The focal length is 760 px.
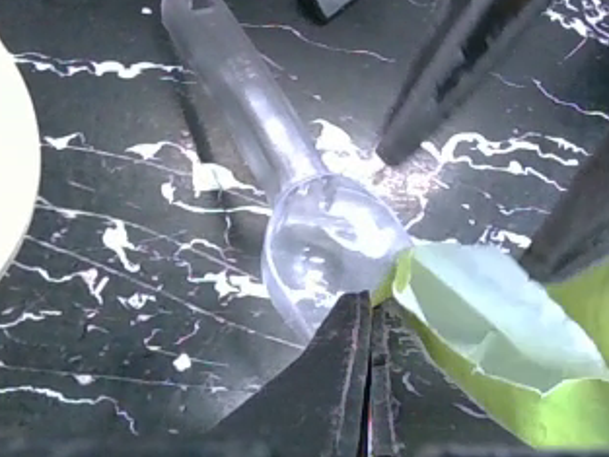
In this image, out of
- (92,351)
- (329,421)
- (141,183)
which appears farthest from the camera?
(141,183)

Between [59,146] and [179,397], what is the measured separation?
0.370 feet

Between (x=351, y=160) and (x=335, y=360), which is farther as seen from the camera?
(x=351, y=160)

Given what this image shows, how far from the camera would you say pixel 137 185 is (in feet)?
1.055

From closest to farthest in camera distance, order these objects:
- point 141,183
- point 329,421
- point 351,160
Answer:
point 329,421 → point 141,183 → point 351,160

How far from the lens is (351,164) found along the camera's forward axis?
1.164 ft

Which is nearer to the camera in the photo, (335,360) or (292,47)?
(335,360)

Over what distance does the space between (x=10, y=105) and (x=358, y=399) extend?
0.171 meters

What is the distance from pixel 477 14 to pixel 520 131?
0.997 feet

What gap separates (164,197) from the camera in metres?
0.323

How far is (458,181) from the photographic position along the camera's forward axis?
369 mm

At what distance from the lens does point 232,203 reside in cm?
33.1

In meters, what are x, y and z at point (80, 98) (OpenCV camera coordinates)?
(-0.093, -0.055, 0.327)

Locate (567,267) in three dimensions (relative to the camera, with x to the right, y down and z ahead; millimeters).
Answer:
(41, 6, 116)

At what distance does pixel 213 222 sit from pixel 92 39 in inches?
3.79

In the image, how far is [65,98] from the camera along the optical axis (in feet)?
1.066

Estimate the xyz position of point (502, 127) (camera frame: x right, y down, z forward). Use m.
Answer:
(0.104, -0.053, 0.389)

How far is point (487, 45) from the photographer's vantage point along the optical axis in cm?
10.2

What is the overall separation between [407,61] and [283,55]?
0.217 feet

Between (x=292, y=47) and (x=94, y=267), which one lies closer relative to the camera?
(x=94, y=267)

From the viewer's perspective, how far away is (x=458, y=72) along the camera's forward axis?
106 mm

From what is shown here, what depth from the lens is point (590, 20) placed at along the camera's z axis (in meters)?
0.437

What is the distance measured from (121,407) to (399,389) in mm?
215
